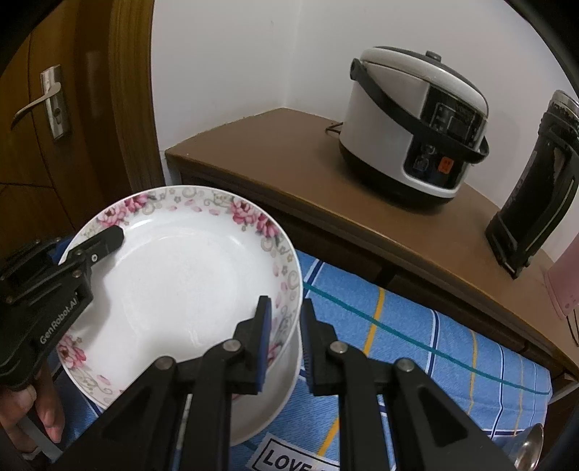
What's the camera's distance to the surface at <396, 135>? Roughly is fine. about 8 inches
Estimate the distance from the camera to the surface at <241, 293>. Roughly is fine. about 6 inches
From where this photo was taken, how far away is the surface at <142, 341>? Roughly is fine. about 5 inches
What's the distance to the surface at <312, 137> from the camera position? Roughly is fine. about 16 inches
